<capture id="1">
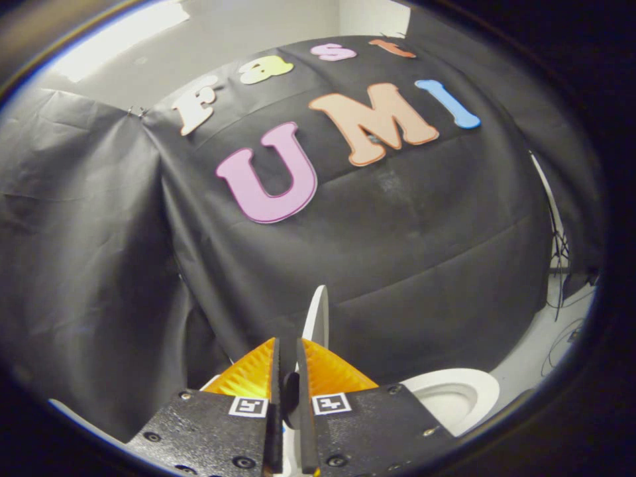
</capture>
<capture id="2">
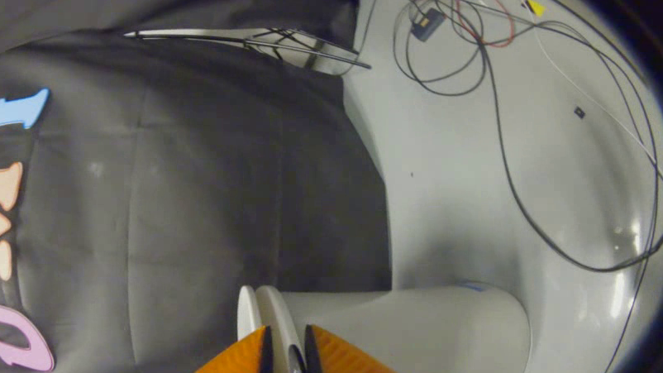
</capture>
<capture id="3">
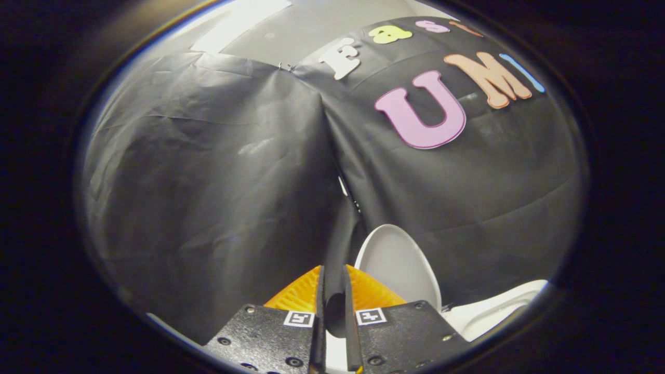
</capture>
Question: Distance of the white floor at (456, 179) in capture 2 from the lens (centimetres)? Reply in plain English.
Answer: Depth: 37.0 cm.

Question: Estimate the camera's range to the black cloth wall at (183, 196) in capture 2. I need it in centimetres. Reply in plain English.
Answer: Approximately 47.8 cm.

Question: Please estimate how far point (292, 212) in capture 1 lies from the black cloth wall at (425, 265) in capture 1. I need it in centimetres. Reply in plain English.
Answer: Around 40.6 cm, point to point.

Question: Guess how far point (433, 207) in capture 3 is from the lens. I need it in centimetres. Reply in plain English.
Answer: Point (433, 207) in capture 3 sits about 47.6 cm away.

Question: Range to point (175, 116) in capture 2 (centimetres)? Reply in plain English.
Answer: About 49.9 cm from the camera.

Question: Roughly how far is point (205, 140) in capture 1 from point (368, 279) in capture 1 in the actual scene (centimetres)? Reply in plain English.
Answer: Approximately 82.3 cm.

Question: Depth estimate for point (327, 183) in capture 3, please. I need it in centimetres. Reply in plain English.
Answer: Roughly 51.3 cm from the viewpoint.

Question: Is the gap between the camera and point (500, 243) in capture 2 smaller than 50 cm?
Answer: Yes

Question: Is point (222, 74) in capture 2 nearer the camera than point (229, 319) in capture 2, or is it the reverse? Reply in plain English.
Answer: I'd say point (229, 319) in capture 2.

